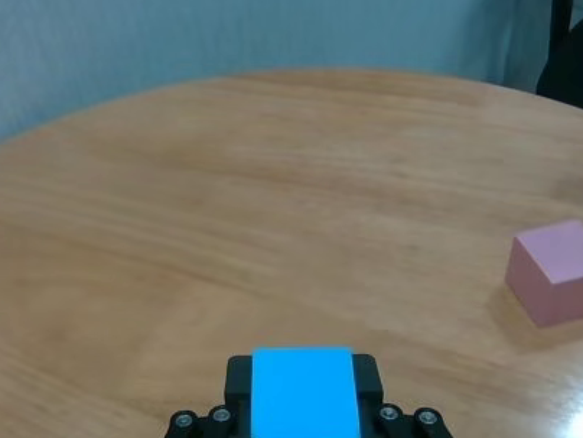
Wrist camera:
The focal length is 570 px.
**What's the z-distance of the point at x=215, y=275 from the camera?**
29.6 cm

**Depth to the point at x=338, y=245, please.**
30.3 cm

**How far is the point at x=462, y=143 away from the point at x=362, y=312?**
14.6 cm

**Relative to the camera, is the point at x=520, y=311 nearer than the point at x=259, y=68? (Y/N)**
Y

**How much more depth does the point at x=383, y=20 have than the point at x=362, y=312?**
54.0 cm

